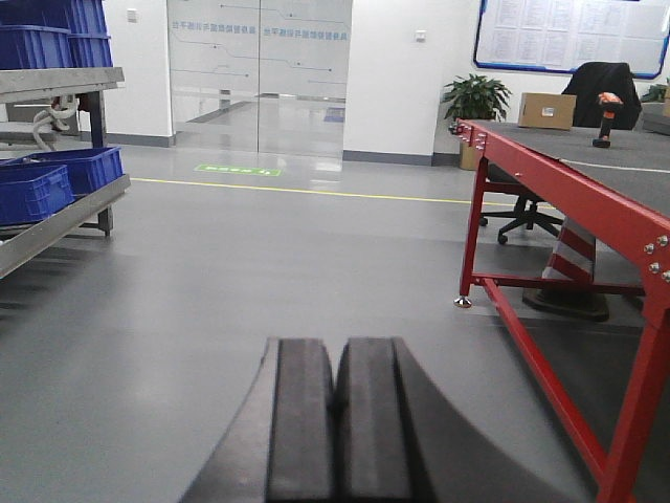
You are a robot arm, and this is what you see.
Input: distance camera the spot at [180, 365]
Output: 1.73 m
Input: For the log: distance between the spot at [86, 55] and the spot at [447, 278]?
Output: 1.94 m
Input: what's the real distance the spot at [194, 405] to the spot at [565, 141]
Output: 1.60 m
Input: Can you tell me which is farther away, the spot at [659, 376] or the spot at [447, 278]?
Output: The spot at [447, 278]
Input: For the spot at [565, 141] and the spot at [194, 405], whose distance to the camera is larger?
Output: The spot at [565, 141]
